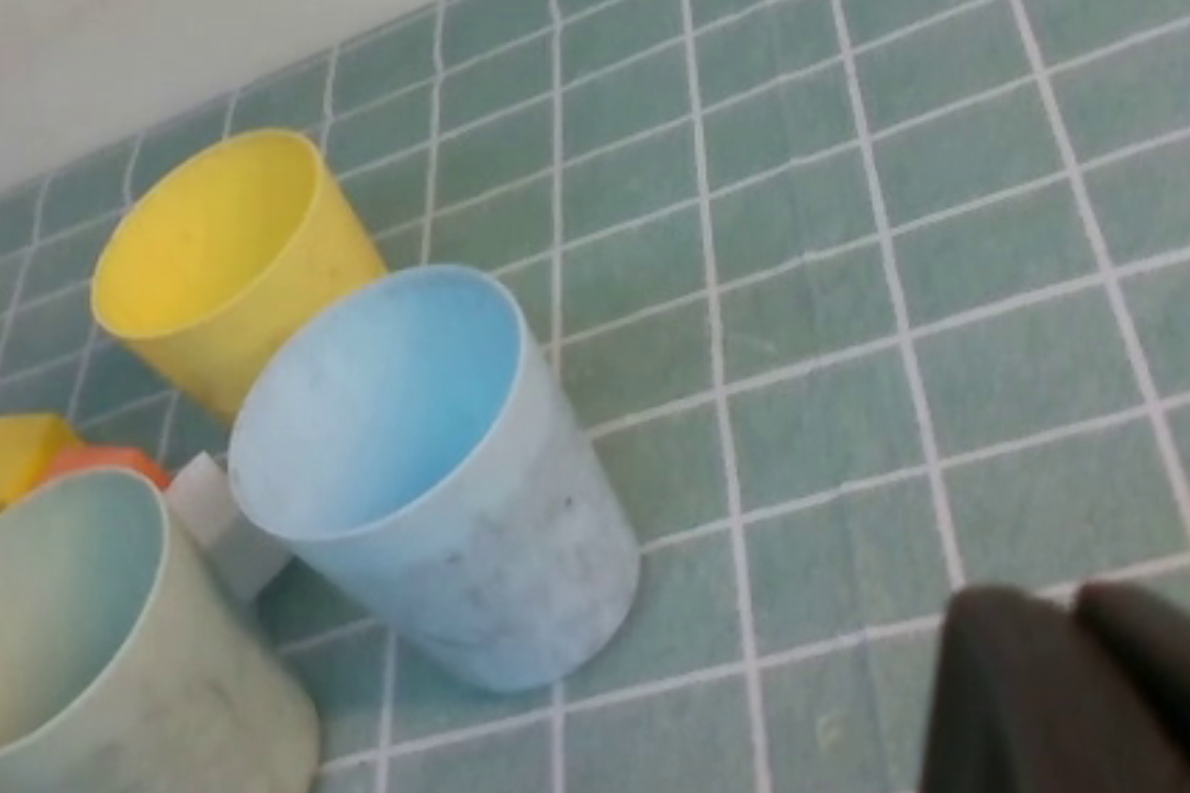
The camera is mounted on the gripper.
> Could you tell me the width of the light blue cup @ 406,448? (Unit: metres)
0.070
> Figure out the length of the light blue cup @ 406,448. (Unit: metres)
0.105
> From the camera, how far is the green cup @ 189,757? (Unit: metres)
0.398
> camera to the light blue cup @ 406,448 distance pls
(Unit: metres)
0.440
